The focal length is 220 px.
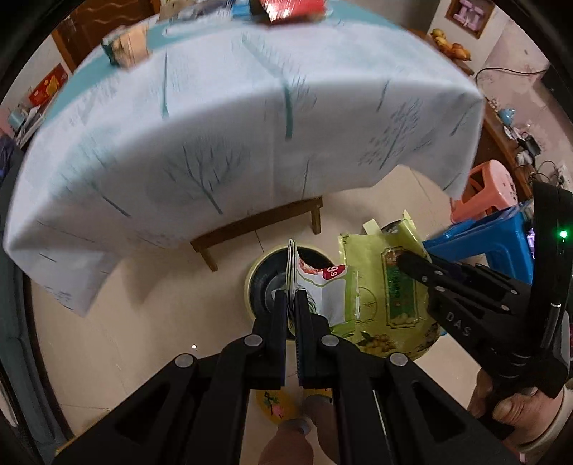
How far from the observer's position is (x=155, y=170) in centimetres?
14.4

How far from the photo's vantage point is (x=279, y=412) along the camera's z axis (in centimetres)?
54.9

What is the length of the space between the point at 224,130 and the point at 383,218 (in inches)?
31.52

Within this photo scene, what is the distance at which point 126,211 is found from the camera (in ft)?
0.55

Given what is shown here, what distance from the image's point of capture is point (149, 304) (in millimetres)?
686

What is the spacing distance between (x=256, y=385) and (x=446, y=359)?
999 mm

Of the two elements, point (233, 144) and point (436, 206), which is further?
point (436, 206)

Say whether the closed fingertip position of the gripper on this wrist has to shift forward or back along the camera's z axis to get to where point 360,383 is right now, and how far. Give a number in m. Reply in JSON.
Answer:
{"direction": "back", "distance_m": 0.076}

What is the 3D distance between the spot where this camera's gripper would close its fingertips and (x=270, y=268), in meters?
0.47

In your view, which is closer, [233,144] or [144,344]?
[233,144]

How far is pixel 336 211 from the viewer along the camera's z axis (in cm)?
81.4

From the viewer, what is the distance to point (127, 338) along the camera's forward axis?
640mm

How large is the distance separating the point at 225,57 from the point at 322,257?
1.484ft

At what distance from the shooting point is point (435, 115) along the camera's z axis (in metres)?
0.19

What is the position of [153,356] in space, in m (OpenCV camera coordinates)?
(-0.490, 0.424, 0.631)

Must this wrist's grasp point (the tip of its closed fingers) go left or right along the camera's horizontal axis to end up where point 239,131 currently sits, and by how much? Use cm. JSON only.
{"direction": "left", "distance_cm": 3.4}

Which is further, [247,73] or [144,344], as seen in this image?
[144,344]

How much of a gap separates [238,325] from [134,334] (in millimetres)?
434

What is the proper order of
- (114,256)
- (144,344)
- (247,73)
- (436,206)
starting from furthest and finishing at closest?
(436,206)
(144,344)
(114,256)
(247,73)

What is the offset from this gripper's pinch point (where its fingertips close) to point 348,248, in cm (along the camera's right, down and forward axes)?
(5.9, -2.8, 7.1)

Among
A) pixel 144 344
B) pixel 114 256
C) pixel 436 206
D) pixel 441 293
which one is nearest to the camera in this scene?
pixel 441 293

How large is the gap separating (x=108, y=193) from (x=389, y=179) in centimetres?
98.0

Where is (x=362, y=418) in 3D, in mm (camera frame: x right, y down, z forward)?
(20, 46, 41)

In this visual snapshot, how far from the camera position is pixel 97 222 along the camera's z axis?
156mm

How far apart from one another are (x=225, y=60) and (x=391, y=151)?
8.61 inches

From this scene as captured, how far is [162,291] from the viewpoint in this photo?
2.309ft

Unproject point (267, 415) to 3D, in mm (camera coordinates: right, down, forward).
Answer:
(-59, 586, 576)
